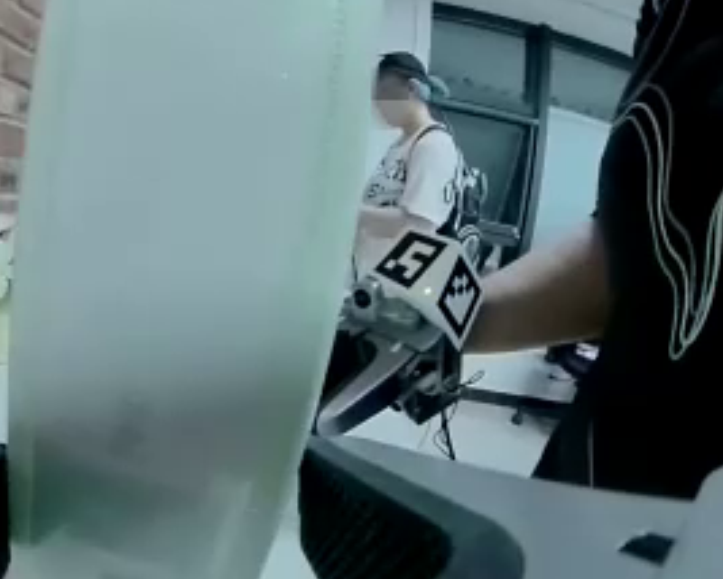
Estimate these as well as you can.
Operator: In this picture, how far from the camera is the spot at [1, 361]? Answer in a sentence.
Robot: Measured from the camera, the spot at [1, 361] is 34.8 centimetres away.
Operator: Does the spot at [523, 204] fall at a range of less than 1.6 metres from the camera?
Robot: no
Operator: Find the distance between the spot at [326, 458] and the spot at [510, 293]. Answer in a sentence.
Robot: The actual distance between the spot at [326, 458] and the spot at [510, 293] is close to 34.4 centimetres.
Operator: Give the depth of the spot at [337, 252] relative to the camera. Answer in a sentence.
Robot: The camera is separated from the spot at [337, 252] by 8.5 centimetres.
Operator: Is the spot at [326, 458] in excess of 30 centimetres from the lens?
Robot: no
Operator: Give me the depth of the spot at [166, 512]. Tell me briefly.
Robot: The depth of the spot at [166, 512] is 8.4 centimetres.
